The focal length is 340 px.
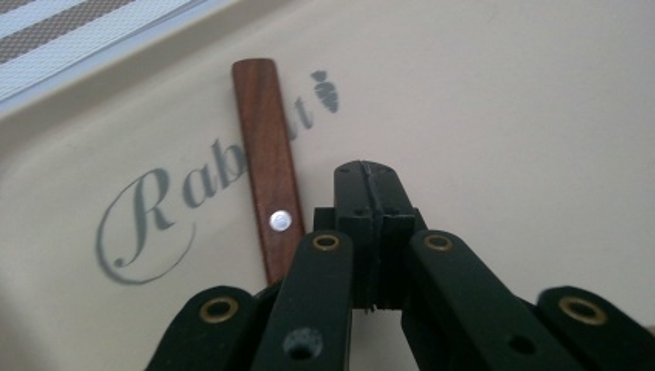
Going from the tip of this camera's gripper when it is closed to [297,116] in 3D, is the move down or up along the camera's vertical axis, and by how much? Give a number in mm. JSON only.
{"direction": "up", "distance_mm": 28}

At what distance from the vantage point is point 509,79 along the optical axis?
0.147m

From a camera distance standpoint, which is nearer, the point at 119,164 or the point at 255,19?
the point at 119,164

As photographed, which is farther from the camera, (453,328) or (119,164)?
(119,164)

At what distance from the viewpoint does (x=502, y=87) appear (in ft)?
0.476

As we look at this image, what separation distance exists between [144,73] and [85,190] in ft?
0.150

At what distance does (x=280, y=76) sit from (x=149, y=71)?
0.156ft

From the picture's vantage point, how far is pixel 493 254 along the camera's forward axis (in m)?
0.116

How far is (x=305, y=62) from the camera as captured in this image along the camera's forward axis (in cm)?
13.6

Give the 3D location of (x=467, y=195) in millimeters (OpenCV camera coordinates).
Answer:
(51, 4, 123)

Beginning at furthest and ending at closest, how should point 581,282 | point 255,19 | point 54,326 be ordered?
point 255,19, point 581,282, point 54,326

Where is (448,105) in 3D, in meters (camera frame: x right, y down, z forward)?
(0.050, -0.033, 0.137)

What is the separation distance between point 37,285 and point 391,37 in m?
0.154

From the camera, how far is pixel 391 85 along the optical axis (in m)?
0.137

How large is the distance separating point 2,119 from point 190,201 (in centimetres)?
5.9

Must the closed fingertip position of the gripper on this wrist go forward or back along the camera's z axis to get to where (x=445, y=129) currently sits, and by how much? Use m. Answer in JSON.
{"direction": "forward", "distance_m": 0.021}

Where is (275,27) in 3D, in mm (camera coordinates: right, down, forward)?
(-22, -67, 141)

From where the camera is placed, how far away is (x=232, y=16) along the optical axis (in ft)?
0.432

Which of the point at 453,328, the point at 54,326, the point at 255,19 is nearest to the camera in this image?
the point at 453,328

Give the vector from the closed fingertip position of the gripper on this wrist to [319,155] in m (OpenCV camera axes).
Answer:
(-0.013, -0.013, 0.010)

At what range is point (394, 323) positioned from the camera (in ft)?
0.333

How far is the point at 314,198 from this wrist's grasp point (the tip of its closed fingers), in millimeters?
15

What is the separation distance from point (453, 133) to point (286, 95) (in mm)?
67

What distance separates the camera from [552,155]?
0.135 meters

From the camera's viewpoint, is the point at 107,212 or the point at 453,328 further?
the point at 107,212

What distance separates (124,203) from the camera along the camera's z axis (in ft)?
0.350

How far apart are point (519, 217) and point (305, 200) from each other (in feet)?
0.260
